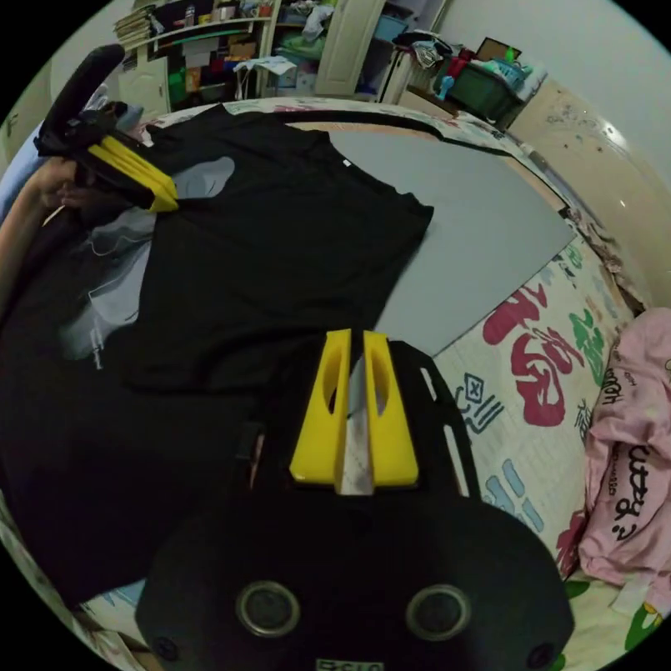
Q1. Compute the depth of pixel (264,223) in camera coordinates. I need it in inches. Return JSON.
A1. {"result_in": 11.7}

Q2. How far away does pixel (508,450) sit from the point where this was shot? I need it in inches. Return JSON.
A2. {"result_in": 9.3}

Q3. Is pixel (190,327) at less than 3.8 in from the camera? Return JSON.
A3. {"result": false}

